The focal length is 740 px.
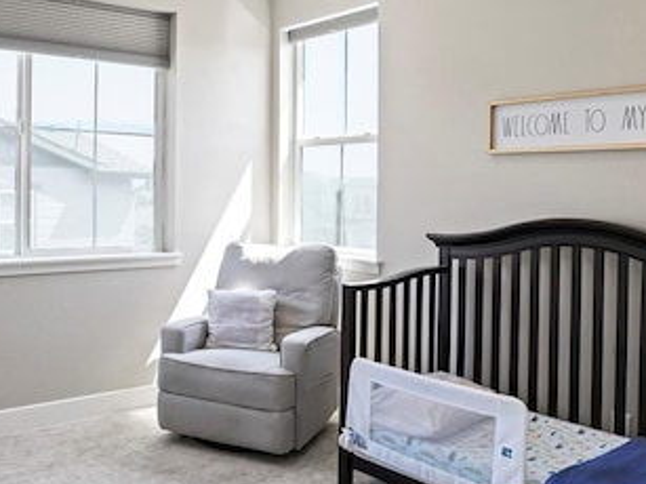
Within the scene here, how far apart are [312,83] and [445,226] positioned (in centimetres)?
138

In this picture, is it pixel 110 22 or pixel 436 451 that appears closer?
pixel 436 451

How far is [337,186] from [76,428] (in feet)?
6.30

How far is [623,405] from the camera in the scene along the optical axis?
2963mm

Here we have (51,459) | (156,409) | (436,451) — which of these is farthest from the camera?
(156,409)

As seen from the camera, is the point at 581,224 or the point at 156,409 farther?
the point at 156,409

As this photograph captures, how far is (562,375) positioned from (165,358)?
1.75 m

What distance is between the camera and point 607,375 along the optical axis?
306 cm

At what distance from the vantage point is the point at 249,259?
4.01m

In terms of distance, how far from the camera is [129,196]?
13.5ft

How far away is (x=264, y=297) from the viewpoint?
3.78 m

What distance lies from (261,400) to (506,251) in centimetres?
123

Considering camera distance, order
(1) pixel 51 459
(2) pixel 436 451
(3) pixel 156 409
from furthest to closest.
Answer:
(3) pixel 156 409 → (1) pixel 51 459 → (2) pixel 436 451

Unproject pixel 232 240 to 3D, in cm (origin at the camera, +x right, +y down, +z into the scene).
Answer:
(-55, -1, 446)

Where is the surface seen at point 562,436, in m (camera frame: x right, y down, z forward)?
(0.84, 0.69, 2.85)

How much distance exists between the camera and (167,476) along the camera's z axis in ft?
10.4

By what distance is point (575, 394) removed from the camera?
3.06 meters

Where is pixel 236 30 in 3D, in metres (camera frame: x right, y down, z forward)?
(-0.52, -1.28, 4.38)

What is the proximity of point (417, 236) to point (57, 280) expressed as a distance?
72.4 inches

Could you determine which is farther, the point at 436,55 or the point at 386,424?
the point at 436,55

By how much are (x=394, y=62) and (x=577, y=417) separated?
1858 millimetres

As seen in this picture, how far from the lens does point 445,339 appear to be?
134 inches

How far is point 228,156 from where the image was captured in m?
4.38
